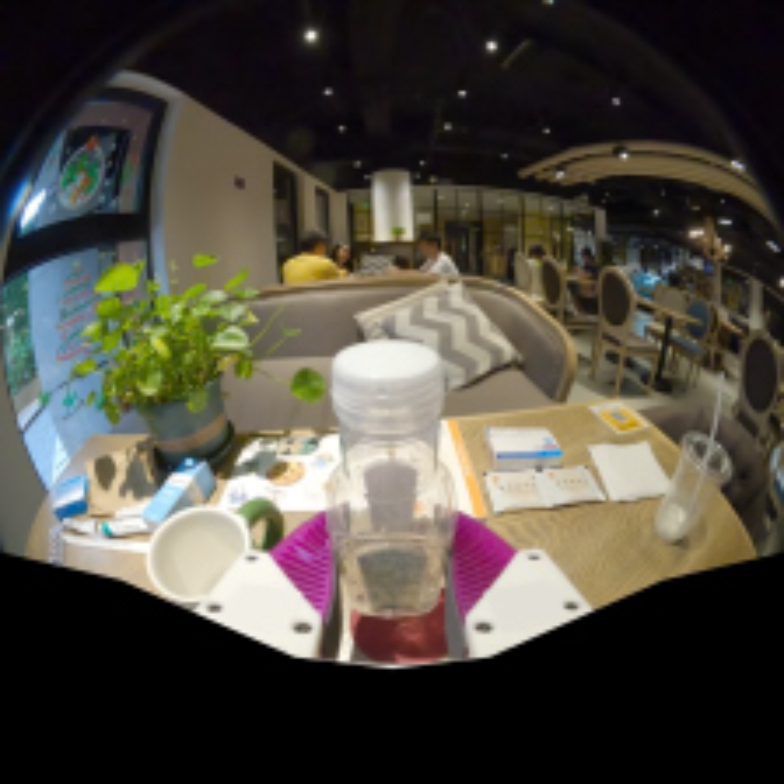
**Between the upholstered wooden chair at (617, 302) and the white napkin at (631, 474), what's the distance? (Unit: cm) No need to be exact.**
208

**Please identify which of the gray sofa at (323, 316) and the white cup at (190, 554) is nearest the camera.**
white cup

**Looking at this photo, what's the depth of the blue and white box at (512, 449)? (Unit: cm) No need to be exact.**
35

